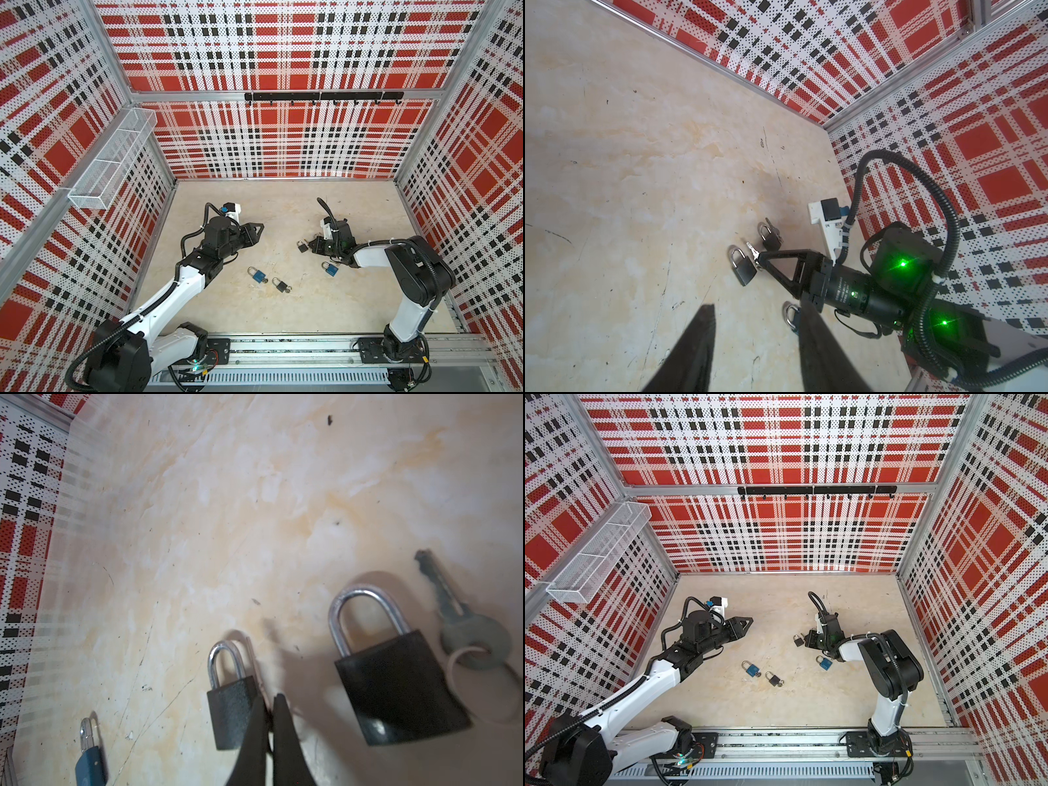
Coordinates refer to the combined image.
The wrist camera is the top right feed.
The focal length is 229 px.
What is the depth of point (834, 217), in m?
0.339
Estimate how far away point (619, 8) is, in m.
0.399
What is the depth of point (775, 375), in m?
0.323
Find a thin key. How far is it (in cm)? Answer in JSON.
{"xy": [753, 250], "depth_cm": 37.9}
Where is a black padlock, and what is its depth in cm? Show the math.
Location: (745, 271)
Edges: (732, 248), (750, 281)
Span in the image = sqrt((750 - 732)^2 + (281 - 248)^2) = 38 px
Actual span ≈ 5.3 cm
Depth = focal length * actual span / span in the image = 229 * 5.3 / 38 = 31.9 cm
